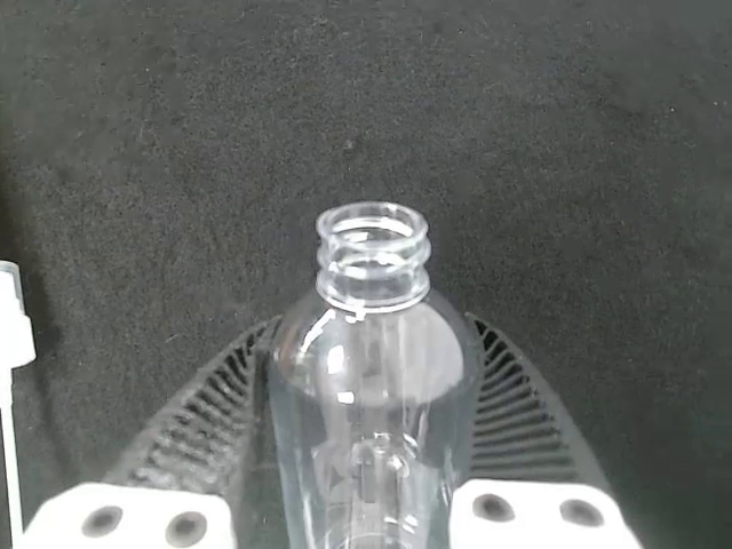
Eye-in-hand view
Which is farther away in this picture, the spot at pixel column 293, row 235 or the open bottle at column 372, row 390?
spot at pixel column 293, row 235

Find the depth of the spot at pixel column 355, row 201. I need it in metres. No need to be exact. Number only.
0.23

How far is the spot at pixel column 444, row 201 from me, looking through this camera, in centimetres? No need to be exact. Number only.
23

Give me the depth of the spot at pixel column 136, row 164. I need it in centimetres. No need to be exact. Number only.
24

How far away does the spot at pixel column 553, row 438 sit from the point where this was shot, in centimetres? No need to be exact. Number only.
9

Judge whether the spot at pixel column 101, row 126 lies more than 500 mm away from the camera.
no

